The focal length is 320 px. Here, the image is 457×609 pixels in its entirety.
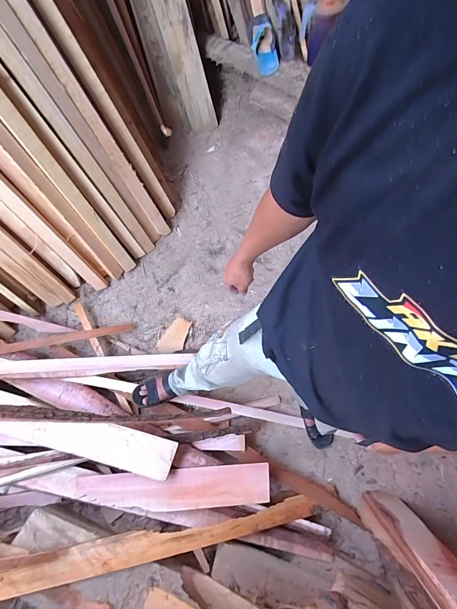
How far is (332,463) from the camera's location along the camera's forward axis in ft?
4.14

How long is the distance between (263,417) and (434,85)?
1247 millimetres

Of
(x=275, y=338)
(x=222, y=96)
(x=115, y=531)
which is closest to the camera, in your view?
(x=275, y=338)

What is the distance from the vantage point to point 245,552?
3.563ft

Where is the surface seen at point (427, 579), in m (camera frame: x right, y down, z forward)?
(0.501, 0.693, 0.818)

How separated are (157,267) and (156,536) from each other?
1.01 meters

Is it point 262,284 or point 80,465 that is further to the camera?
point 262,284

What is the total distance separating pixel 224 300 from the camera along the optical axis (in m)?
1.44

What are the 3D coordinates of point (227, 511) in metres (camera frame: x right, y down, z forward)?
(-0.005, 0.713, 1.118)

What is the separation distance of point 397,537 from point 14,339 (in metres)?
1.55

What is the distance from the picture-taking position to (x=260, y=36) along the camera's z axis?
1.49 m

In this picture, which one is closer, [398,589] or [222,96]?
[398,589]

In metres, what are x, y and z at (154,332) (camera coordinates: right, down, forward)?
(-0.315, 0.118, 1.384)

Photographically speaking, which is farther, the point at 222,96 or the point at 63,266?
the point at 222,96

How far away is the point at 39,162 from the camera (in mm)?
1106

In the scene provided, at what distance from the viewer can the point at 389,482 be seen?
1.25 meters

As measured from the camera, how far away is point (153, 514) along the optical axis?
1.08 m

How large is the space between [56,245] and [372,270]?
1296 millimetres

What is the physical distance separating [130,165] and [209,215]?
444 millimetres

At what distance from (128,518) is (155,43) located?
1905 millimetres

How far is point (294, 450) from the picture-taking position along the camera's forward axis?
1.28m

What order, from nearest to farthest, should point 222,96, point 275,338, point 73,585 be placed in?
point 275,338
point 73,585
point 222,96

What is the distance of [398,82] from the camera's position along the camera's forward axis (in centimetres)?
17.8
